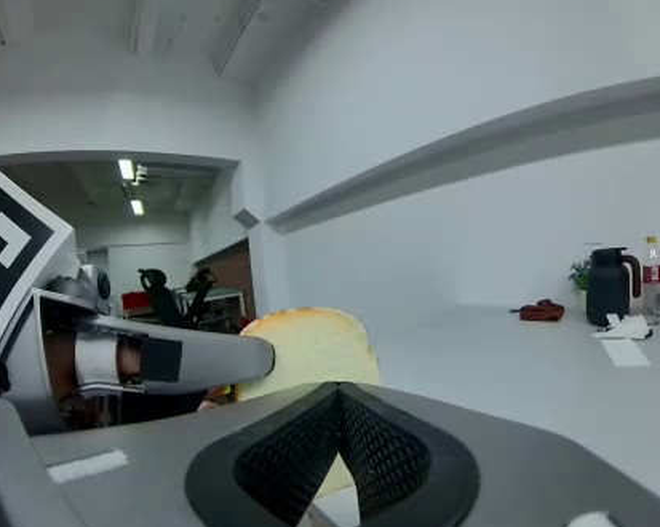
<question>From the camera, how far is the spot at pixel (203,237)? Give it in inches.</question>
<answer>170.6in</answer>
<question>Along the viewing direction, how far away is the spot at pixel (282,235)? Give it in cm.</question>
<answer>215.4cm</answer>
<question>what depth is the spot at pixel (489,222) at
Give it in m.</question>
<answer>0.843m</answer>
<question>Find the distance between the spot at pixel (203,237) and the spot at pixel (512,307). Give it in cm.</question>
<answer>476.5cm</answer>
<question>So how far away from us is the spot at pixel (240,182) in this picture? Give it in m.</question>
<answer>2.063m</answer>
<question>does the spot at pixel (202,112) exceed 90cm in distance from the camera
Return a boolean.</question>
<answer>true</answer>
